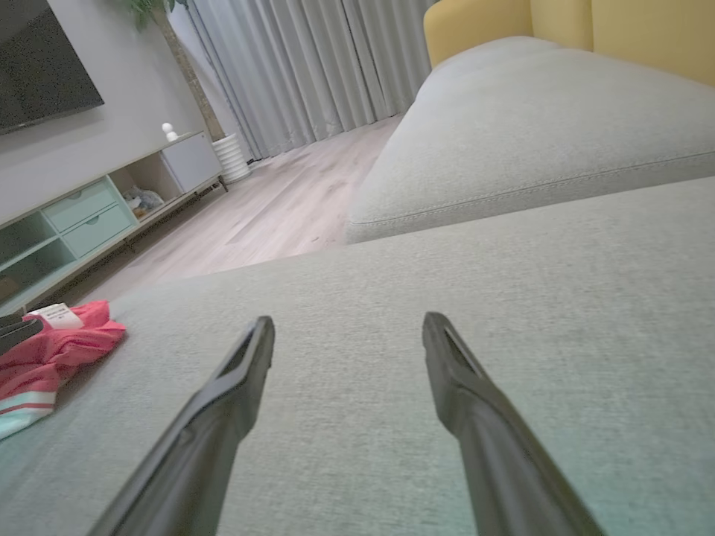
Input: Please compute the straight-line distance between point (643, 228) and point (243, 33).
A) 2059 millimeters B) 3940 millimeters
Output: B) 3940 millimeters
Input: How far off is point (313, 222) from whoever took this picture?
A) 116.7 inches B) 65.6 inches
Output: B) 65.6 inches
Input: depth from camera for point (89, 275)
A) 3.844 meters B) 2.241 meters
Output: B) 2.241 meters
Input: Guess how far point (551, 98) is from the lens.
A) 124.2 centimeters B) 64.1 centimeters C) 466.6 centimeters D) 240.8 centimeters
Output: B) 64.1 centimeters
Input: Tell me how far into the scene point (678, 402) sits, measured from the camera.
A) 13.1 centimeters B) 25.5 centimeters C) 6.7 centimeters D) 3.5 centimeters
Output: A) 13.1 centimeters
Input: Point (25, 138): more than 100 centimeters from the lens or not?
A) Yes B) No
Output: A) Yes
